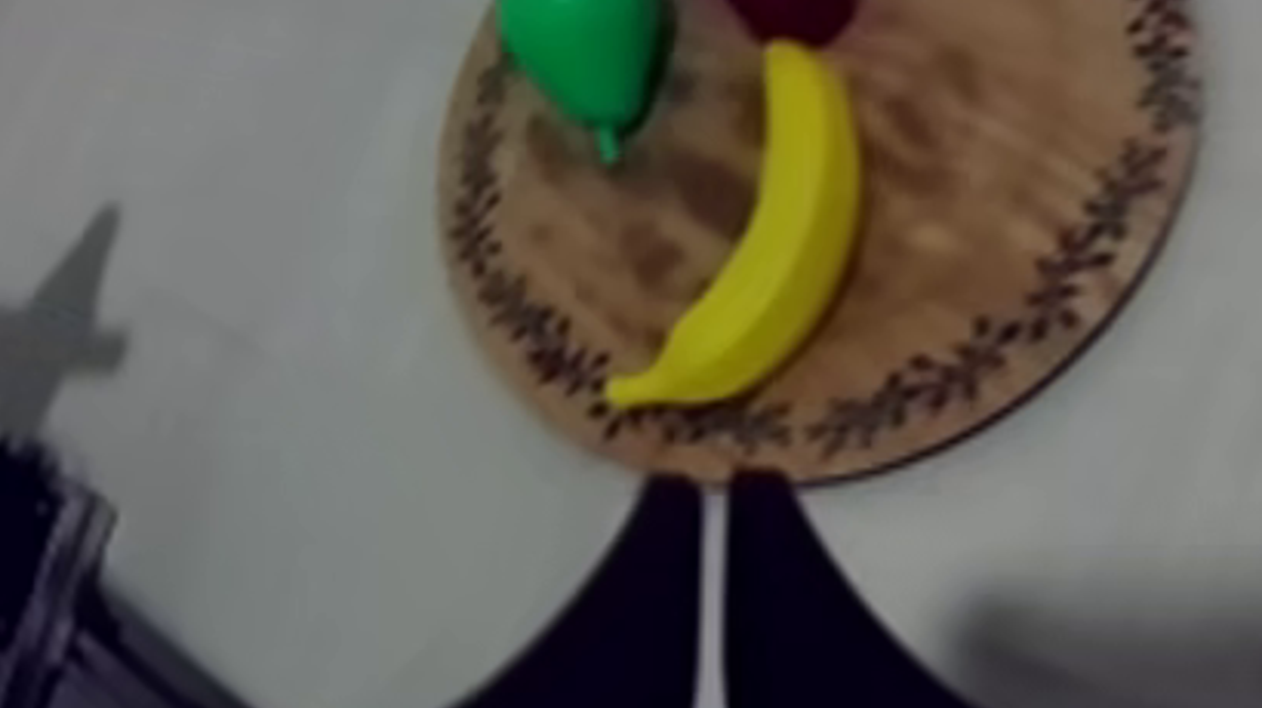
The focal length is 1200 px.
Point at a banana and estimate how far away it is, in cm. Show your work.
Location: (767, 247)
Opposite edges: (690, 405), (845, 80)
Apparent size = √((845 - 690)² + (405 - 80)²) = 360 px
Real size ≈ 12.3 cm
Distance = focal length · real size / apparent size = 1200 · 12.3 / 360 = 41.0 cm
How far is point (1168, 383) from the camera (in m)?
0.356
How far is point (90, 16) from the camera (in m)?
0.673
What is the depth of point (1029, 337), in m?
0.367
